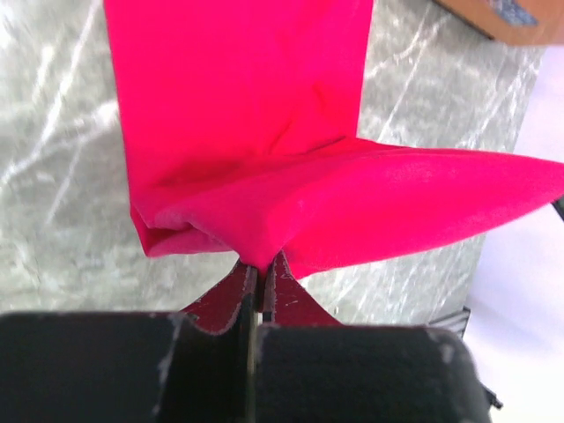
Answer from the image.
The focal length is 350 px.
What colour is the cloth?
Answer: The cloth is bright pinkish red.
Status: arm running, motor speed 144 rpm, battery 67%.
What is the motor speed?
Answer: The motor speed is 144 rpm.
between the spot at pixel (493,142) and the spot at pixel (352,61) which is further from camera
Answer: The spot at pixel (493,142).
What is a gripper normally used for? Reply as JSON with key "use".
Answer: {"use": "grasping and holding objects"}
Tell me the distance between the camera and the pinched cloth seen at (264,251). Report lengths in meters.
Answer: 0.132 m.
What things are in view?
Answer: In view are a pinkish-red cloth, a dark gripper, a grey marbled surface, a brown object at the top right corner, and a pale area on the right.
